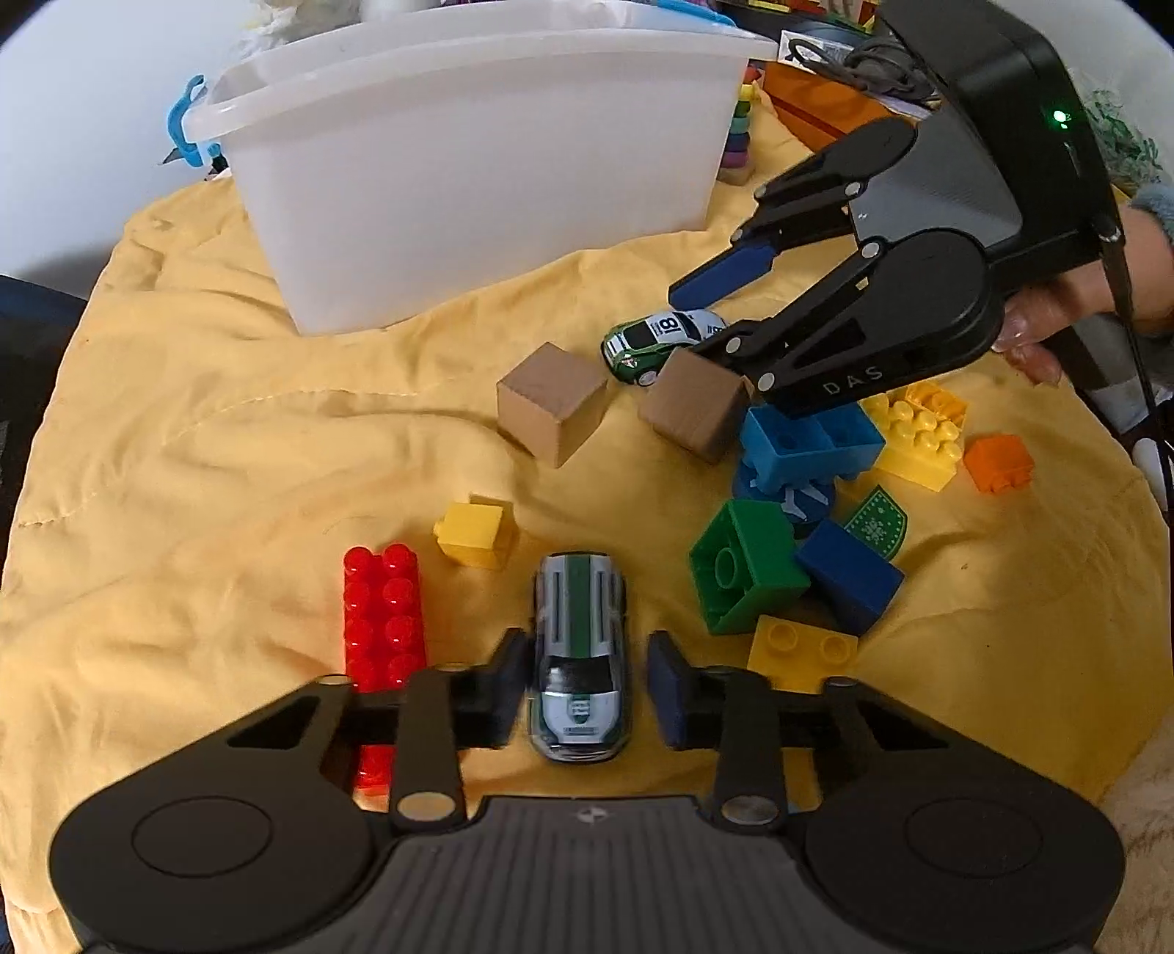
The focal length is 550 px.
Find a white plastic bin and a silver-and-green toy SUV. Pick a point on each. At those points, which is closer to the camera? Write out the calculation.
White plastic bin: at (470, 169), depth ≈ 18.8 cm
Silver-and-green toy SUV: at (580, 654), depth ≈ 14.1 cm
Depths: 14.1 < 18.8
Closer: silver-and-green toy SUV
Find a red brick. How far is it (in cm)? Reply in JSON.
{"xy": [382, 617], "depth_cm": 14.4}
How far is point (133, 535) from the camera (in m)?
0.17
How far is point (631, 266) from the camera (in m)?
0.25
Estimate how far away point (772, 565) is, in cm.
14.4
